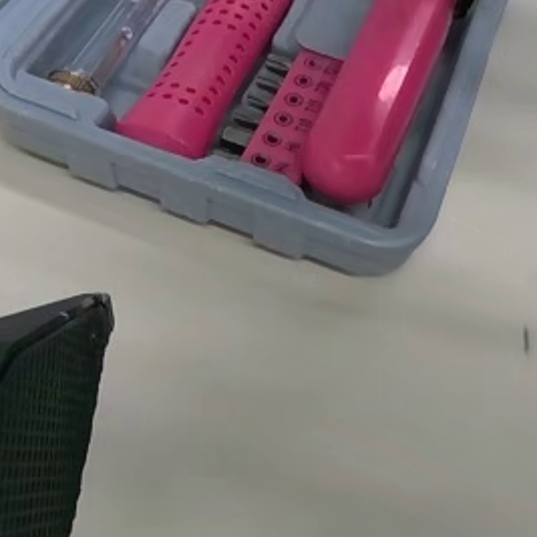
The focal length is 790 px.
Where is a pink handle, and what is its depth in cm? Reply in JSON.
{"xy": [369, 111], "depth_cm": 17.6}
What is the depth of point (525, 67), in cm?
23.2
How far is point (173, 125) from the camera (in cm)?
18.6
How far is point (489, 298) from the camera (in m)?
0.182
